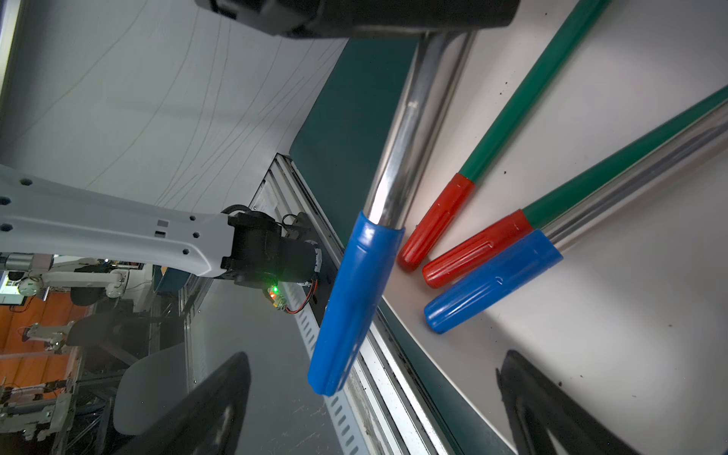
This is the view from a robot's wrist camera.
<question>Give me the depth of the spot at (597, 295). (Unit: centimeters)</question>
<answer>about 19.4 cm</answer>
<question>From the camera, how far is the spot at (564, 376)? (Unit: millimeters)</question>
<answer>about 196 mm</answer>
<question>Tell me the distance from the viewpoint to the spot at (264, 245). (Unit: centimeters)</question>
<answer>about 30.3 cm</answer>
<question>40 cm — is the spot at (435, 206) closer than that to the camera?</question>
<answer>yes</answer>
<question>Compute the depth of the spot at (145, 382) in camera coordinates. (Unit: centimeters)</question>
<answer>about 97.7 cm</answer>
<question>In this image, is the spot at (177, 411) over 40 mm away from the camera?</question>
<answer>yes</answer>
